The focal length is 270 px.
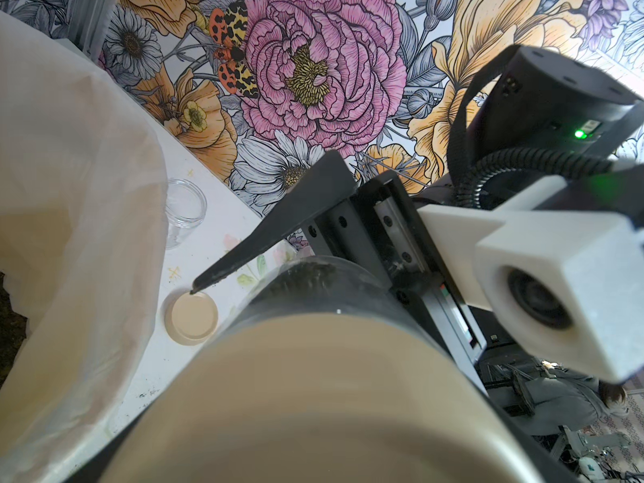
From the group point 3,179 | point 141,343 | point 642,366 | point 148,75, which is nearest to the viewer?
point 642,366

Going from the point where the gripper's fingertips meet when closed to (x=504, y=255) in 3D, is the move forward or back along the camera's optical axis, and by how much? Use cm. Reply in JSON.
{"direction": "back", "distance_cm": 2.2}

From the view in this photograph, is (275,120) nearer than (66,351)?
No

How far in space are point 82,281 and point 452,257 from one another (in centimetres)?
26.1

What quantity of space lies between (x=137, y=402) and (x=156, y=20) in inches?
25.11

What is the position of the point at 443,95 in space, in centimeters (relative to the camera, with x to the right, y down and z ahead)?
(23.7, -26.7, 52.1)

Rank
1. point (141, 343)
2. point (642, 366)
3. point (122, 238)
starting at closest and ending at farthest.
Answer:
1. point (642, 366)
2. point (141, 343)
3. point (122, 238)

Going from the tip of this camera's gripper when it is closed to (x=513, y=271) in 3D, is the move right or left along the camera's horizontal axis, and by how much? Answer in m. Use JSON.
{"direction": "right", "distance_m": 0.053}

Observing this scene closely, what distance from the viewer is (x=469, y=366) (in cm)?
13.3

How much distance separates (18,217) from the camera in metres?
0.252

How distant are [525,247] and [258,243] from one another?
0.097 metres

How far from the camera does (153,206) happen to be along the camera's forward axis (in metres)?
0.191

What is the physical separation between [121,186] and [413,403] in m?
0.235

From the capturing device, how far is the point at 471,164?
0.522 ft

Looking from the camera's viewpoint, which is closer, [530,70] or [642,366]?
[642,366]

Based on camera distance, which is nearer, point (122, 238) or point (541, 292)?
point (541, 292)

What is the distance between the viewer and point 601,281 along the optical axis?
6.1 centimetres

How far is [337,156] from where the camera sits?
0.416 feet

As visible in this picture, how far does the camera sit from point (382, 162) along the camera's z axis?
0.626 meters

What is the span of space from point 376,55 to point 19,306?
0.614 m

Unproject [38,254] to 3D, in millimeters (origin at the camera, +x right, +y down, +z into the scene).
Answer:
(-288, 13, 278)

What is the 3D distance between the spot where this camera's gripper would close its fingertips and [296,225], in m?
0.061

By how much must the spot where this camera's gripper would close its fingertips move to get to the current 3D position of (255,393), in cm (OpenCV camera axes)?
(-1.3, -2.1, -4.5)

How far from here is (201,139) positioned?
26.26 inches

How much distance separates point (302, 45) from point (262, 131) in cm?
19.2

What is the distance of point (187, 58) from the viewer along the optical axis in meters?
0.560

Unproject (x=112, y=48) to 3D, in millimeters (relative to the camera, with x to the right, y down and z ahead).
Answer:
(-448, -387, 573)
